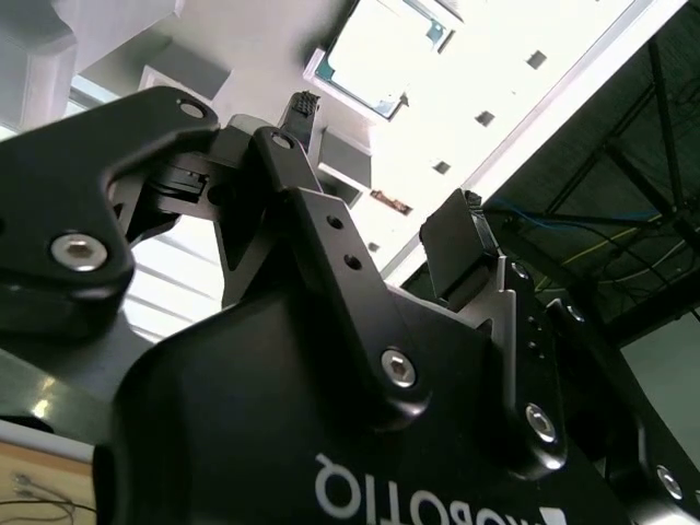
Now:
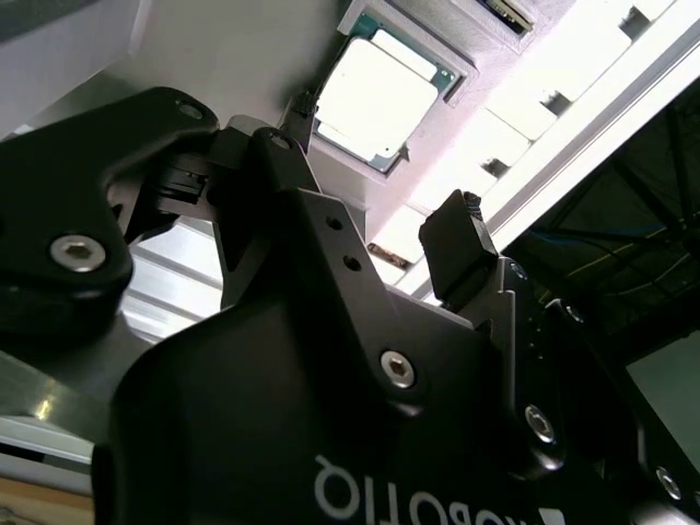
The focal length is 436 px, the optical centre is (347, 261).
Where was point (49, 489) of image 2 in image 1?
[65, 459]
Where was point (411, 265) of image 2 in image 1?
[411, 209]
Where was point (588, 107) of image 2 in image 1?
[562, 60]
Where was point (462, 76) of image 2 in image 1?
[452, 30]
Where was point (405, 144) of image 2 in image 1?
[404, 93]
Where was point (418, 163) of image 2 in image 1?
[417, 110]
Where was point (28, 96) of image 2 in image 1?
[115, 26]
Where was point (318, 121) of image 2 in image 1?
[332, 71]
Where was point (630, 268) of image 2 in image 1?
[626, 255]
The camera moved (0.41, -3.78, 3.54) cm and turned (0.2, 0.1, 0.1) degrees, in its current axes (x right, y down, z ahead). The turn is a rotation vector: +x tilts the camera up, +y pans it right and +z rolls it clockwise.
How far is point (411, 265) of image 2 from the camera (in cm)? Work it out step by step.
Same point in image 1: (411, 209)
Lens distortion: small
Without the rotation = (411, 209) rotated by (-0.2, -0.1, -0.1) degrees = (410, 210)
Shift in y = 210 - 265 = -55 px
Pixels from centre = 210 - 261 = -51 px
Depth = (focal length * move down - pixels from centre * move ahead) / shift = (436 * (-3.78) - (-51) * 3.54) / (-55) = (-1648.08 - (-180.54)) / (-55) = -1467.54 / (-55) = 26.7 cm
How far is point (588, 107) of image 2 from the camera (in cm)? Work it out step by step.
Same point in image 1: (562, 60)
Lens distortion: small
Without the rotation = (562, 60) rotated by (-0.2, -0.1, -0.1) degrees = (560, 62)
Shift in y = 62 - 107 = -45 px
Pixels from centre = 62 - 261 = -199 px
Depth = (focal length * move down - pixels from centre * move ahead) / shift = (436 * (-3.78) - (-199) * 3.54) / (-45) = (-1648.08 - (-704.46)) / (-45) = -943.62 / (-45) = 21.0 cm
